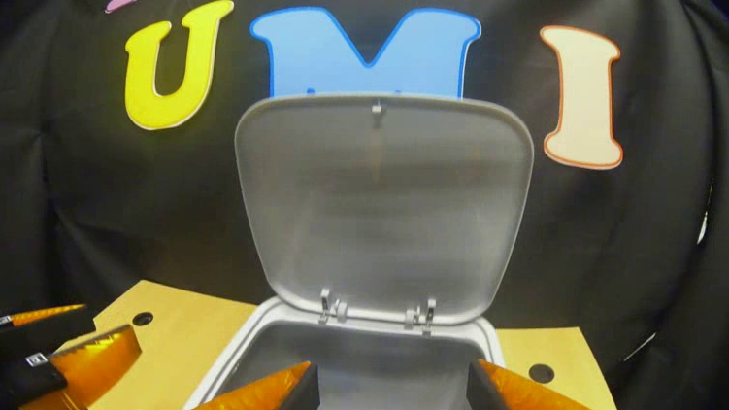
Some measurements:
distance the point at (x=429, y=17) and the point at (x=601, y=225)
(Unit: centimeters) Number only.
51

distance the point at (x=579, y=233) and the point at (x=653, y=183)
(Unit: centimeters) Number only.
21

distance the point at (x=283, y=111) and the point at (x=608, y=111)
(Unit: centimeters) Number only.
54

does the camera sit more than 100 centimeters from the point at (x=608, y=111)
No.

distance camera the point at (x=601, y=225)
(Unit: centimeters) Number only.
47

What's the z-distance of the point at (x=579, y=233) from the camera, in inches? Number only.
19

